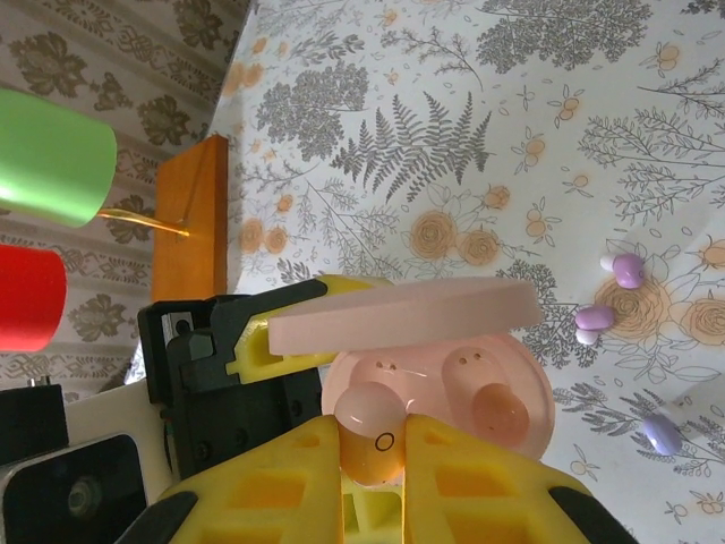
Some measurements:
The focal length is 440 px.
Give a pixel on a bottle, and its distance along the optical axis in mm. This image doesn't seem to have a bottle in it.
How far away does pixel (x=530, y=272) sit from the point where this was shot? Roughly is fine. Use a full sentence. Along the camera's viewing axis, pixel (x=530, y=272) is 307 millimetres out.
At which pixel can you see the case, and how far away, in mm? (x=499, y=385), 106 millimetres
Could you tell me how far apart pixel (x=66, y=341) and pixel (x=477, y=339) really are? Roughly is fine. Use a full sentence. The distance of pixel (x=66, y=341) from pixel (x=477, y=339) is about 633 millimetres.
